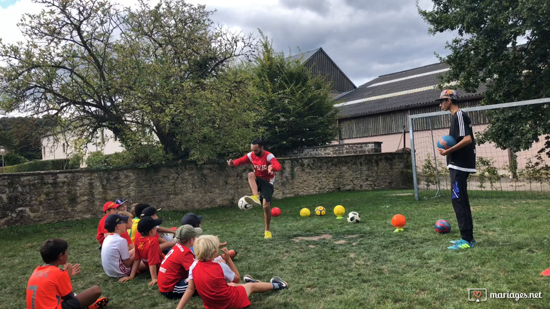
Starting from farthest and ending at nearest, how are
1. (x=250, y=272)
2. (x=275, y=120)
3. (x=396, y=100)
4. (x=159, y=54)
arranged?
(x=396, y=100)
(x=275, y=120)
(x=159, y=54)
(x=250, y=272)

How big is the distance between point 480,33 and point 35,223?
1481 centimetres

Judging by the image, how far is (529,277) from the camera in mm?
4086

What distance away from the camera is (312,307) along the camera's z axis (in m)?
3.90

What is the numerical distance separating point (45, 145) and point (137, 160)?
3.00 meters

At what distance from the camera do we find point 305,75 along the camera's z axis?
20.7 metres

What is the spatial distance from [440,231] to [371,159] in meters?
11.4

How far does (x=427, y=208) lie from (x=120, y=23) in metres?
11.1

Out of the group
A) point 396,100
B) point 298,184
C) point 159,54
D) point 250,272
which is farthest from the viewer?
point 396,100

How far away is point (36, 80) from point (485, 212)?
12728mm

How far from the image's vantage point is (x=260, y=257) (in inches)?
243

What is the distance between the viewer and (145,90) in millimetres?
12000

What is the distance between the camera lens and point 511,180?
13.3 meters

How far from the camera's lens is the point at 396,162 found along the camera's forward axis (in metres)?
18.3

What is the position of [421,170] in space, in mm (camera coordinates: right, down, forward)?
(6167, 666, 16031)

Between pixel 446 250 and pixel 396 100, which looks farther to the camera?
pixel 396 100

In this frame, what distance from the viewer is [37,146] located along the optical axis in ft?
39.8

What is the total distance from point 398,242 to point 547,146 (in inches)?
381

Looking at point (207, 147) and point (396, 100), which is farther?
point (396, 100)

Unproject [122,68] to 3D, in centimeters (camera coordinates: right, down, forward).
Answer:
(-486, -274, 1210)

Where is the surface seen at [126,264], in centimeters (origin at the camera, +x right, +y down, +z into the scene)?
(-216, 160, 553)

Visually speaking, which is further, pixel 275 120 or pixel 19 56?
pixel 275 120

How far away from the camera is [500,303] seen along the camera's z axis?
3.54m
